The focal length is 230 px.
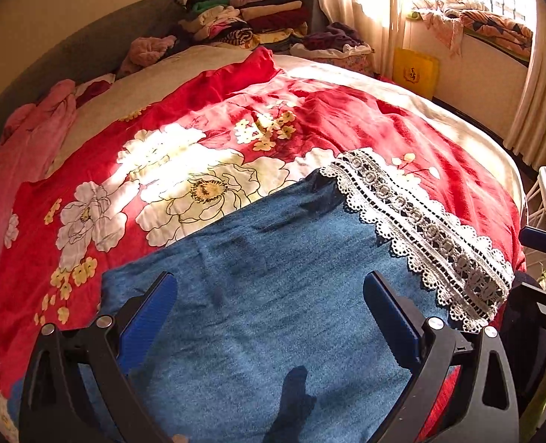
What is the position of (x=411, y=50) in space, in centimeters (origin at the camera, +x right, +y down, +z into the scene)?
(93.3, -112.1, 100.3)

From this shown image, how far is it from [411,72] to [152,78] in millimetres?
1495

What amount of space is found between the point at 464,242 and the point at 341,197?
118mm

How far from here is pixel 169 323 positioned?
0.493 feet

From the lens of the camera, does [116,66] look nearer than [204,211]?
No

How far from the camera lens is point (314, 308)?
0.153 metres

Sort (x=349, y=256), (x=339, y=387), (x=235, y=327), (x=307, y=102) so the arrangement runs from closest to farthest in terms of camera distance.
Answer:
(x=339, y=387), (x=235, y=327), (x=349, y=256), (x=307, y=102)

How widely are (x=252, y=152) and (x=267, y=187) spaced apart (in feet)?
0.251

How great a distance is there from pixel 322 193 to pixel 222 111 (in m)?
0.278

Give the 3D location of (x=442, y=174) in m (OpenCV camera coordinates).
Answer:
(0.195, -0.052, 0.208)

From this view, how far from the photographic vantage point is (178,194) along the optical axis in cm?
25.0

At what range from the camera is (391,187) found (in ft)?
0.616

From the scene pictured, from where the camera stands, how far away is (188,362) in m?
0.134

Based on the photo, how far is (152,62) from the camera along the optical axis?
1087 mm

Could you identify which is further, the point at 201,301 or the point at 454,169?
the point at 454,169

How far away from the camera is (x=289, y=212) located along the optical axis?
0.191 m

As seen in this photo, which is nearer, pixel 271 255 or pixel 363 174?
pixel 271 255

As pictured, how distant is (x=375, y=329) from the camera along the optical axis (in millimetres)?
137

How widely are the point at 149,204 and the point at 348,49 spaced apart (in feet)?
4.703

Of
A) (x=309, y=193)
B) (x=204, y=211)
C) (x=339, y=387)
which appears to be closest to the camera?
(x=339, y=387)

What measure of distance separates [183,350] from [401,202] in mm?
209

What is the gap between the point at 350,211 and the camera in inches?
7.48

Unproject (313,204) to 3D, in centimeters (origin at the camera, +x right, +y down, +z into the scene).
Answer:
(3.4, -1.4, 19.1)
